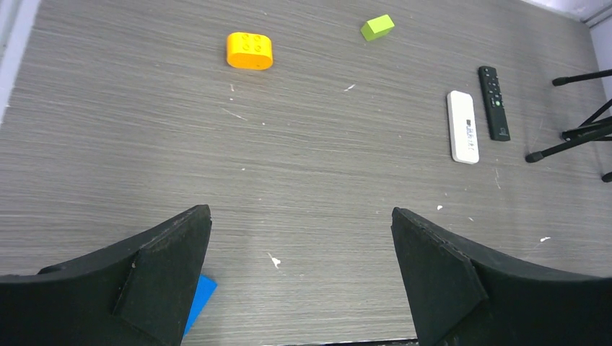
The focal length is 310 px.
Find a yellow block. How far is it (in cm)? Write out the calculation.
Location: (249, 46)
Opposite edges: (226, 51), (271, 51)
Apparent size = 271 − 226 = 45 px
True size ≈ 6.1 cm
Distance from the camera = focal length × true size / apparent size = 310 × 6.1 / 45 = 42.0 cm
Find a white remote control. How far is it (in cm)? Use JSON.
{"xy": [462, 122], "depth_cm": 54.2}
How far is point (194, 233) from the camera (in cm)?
12.7
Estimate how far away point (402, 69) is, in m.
0.55
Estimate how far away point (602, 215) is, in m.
0.63
